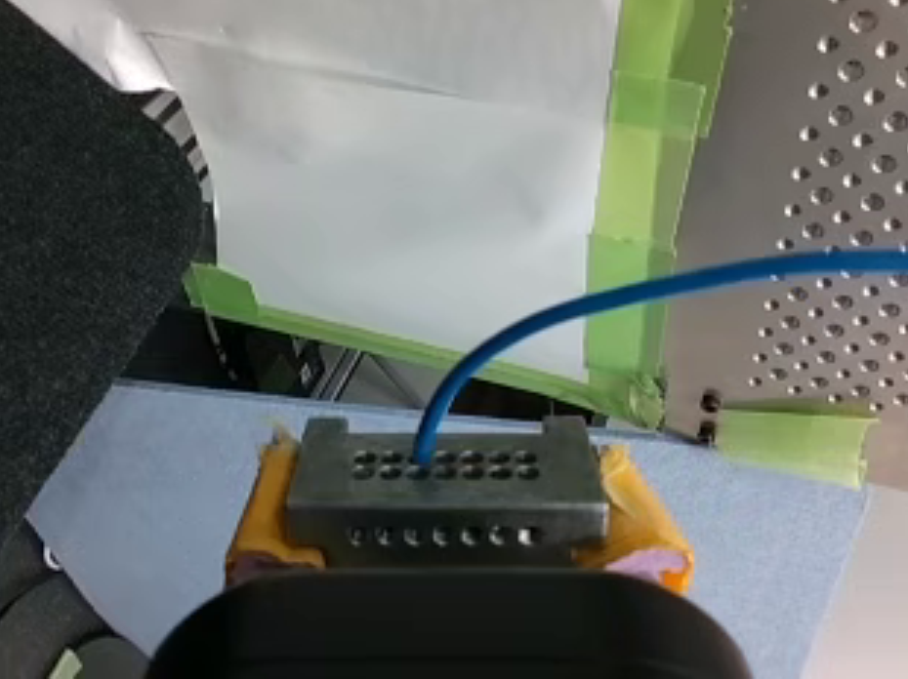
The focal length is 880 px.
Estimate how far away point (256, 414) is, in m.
0.593
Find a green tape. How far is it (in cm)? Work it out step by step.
Pixel: (798, 443)
Endpoints: (787, 469), (799, 406)
Apparent size = sqrt((799 - 787)^2 + (469 - 406)^2) = 64 px
Physical size: about 3.7 cm
Distance from the camera = focal length * physical size / apparent size = 880 * 3.7 / 64 = 50.9 cm
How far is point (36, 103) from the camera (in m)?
0.494
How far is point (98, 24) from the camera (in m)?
0.501
